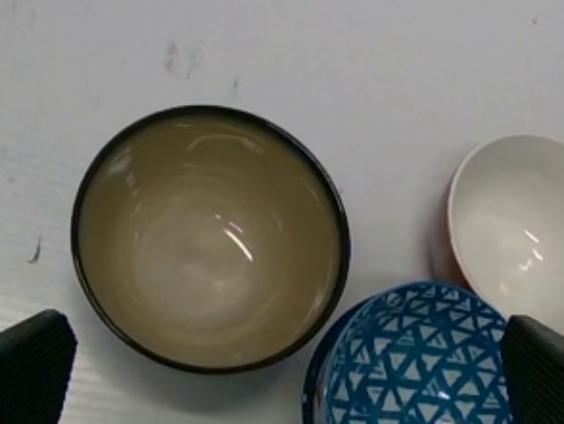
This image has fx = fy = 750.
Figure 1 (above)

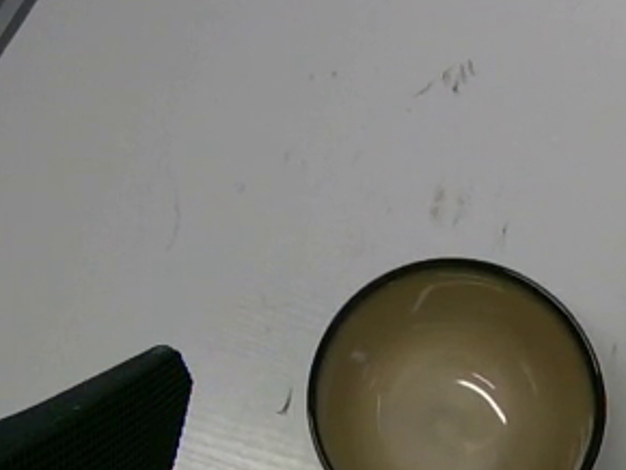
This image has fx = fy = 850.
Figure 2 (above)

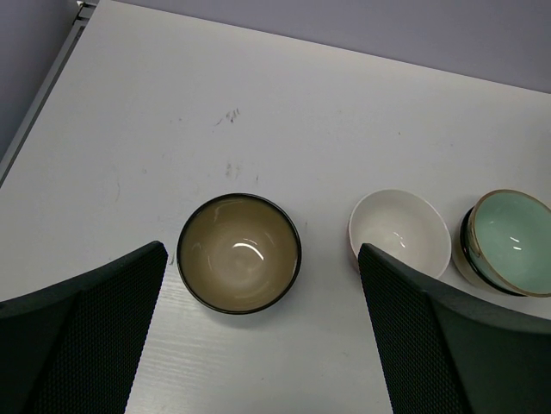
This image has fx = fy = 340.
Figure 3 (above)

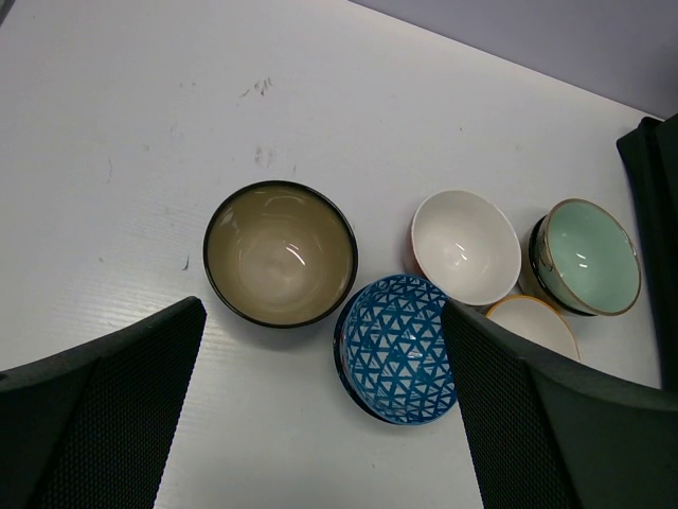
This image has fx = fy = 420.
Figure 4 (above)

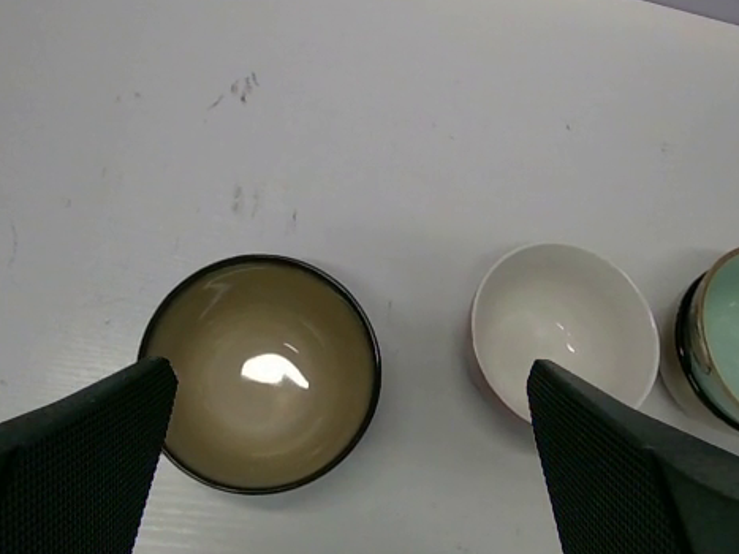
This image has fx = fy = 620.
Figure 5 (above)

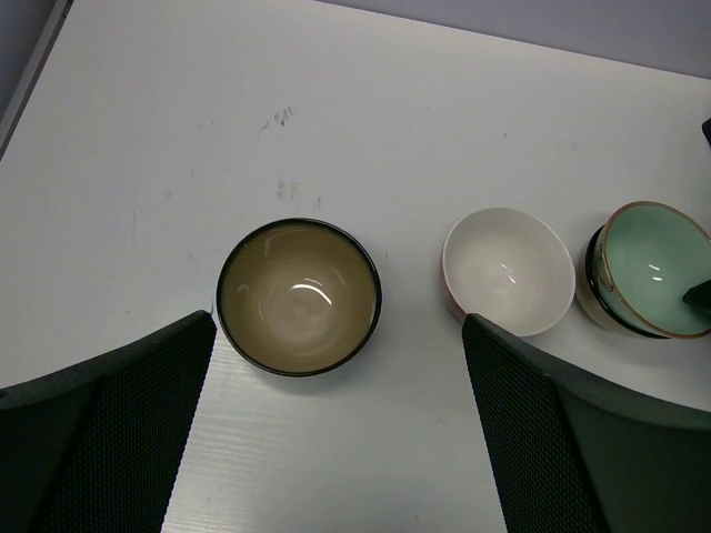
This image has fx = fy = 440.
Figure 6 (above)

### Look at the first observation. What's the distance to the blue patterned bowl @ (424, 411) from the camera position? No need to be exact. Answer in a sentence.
From where the picture was taken, the blue patterned bowl @ (424, 411) is about 38 centimetres away.

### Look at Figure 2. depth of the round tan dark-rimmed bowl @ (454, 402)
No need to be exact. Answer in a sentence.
The range from the camera to the round tan dark-rimmed bowl @ (454, 402) is 39 centimetres.

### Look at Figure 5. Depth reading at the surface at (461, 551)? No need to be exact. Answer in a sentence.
From where the picture was taken, the surface at (461, 551) is about 36 centimetres away.

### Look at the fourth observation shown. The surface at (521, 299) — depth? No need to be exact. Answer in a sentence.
The surface at (521, 299) lies at roughly 40 centimetres from the camera.

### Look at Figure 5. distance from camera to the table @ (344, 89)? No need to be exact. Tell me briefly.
The table @ (344, 89) appears at a camera distance of 45 centimetres.

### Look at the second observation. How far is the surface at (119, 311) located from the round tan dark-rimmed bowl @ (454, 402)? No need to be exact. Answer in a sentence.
The real-world distance between the surface at (119, 311) and the round tan dark-rimmed bowl @ (454, 402) is approximately 17 centimetres.

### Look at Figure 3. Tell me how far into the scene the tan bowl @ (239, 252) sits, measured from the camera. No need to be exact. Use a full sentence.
The distance from the camera to the tan bowl @ (239, 252) comes out to 38 centimetres.

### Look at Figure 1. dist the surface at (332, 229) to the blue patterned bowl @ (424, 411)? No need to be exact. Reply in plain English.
Straight-line distance, the surface at (332, 229) to the blue patterned bowl @ (424, 411): 11 centimetres.

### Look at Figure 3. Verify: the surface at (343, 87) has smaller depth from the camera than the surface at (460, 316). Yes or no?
no

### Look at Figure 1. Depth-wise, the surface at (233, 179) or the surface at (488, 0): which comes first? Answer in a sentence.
Weighing the surface at (233, 179) against the surface at (488, 0) for camera distance, the nearer is the surface at (233, 179).

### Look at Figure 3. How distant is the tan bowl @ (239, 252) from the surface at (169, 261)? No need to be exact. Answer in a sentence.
The surface at (169, 261) and the tan bowl @ (239, 252) are 8 centimetres apart.

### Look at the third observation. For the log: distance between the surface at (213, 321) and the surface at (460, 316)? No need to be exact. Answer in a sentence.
Measured in 3D, the distance from the surface at (213, 321) to the surface at (460, 316) is 33 centimetres.

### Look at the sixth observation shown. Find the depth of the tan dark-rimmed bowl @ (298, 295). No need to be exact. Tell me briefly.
The tan dark-rimmed bowl @ (298, 295) sits 38 centimetres from the camera.

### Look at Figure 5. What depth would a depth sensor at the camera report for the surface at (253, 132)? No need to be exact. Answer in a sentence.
The surface at (253, 132) appears at a camera distance of 43 centimetres.

